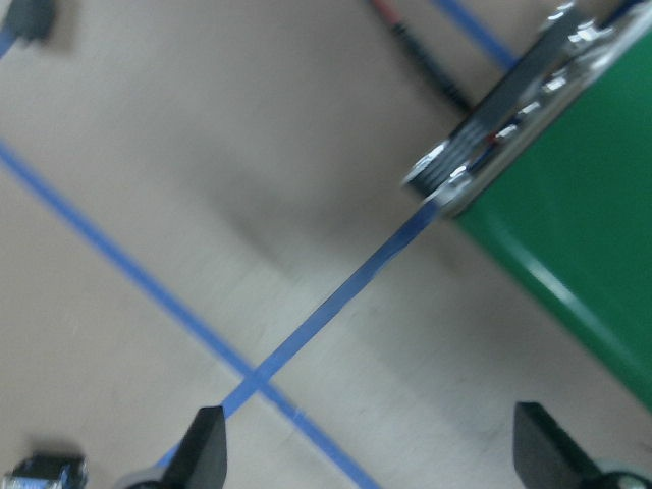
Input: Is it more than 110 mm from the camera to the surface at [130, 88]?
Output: Yes.
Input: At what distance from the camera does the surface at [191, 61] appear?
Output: 25.8 cm.
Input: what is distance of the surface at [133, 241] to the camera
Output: 27.1 cm.
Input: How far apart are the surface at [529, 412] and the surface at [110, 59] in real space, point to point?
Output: 26.3 cm.
